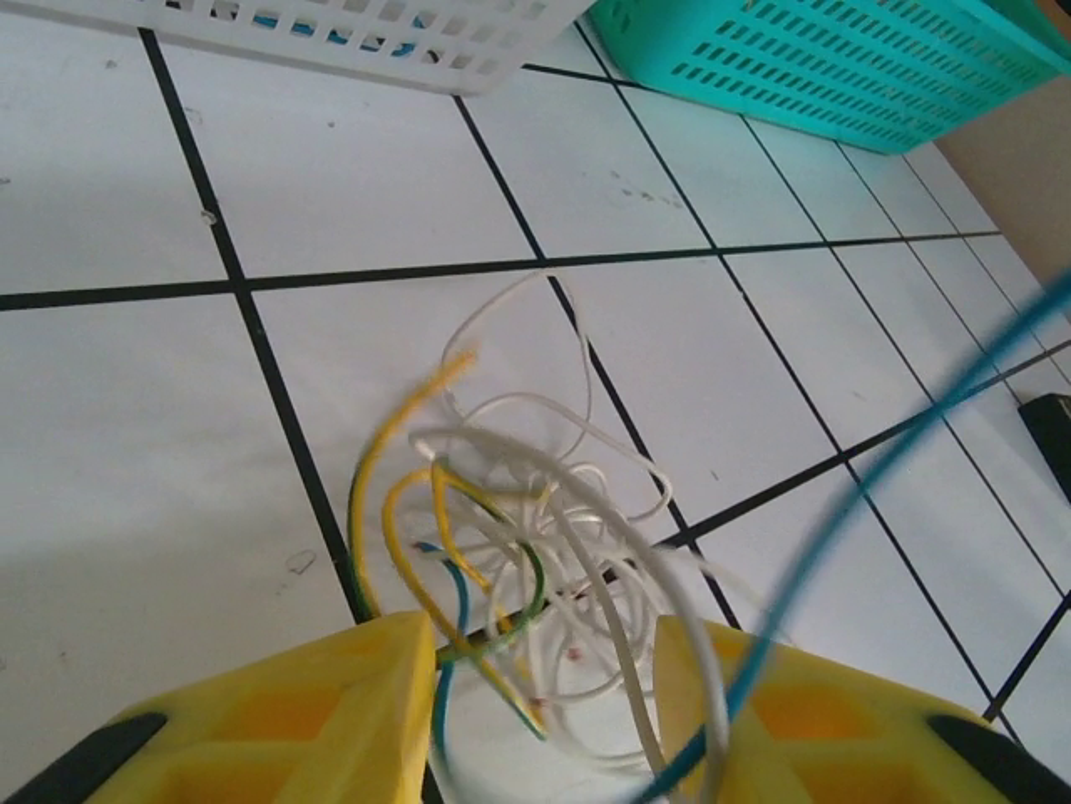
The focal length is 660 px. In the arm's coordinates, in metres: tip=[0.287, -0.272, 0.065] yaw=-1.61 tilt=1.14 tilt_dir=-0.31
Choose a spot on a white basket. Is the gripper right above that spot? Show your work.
White basket: at (444, 46)
Where the gripper would land: (397, 709)
Error right in the image ≈ -0.021 m (as if seen from straight overhead; perspective puts the point's pixel right of the landing spot)
Error up in the image ≈ 0.187 m
Image right, in the arm's axes = (cos(yaw), sin(yaw)) = (cos(-1.61), sin(-1.61)) = (-0.039, -0.999)
Image up, in the arm's axes = (-sin(yaw), cos(yaw)) = (0.999, -0.039)
Move = error right * image right + error up * image up = -0.021 * (-0.039, -0.999) + 0.187 * (0.999, -0.039) = (0.188, 0.014) m
Target = tip + move = (0.287, -0.272) + (0.188, 0.014) = (0.475, -0.258) m
Length of the move = sqrt(0.188^2 + 0.014^2) = 0.189 m
Lined up (within 0.02 m)? 0.189 >= 0.02, so no
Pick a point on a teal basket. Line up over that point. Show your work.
Teal basket: at (872, 74)
Where the gripper would land: (397, 709)
Error right in the image ≈ 0.198 m
Error up in the image ≈ 0.317 m
Image right, in the arm's axes = (cos(yaw), sin(yaw)) = (cos(-1.61), sin(-1.61)) = (-0.039, -0.999)
Image up, in the arm's axes = (-sin(yaw), cos(yaw)) = (0.999, -0.039)
Move = error right * image right + error up * image up = 0.198 * (-0.039, -0.999) + 0.317 * (0.999, -0.039) = (0.309, -0.210) m
Target = tip + move = (0.287, -0.272) + (0.309, -0.210) = (0.596, -0.482) m
Length of the move = sqrt(0.309^2 + (-0.210)^2) = 0.374 m
Lined up already (within 0.02 m)? 0.374 >= 0.02, so no
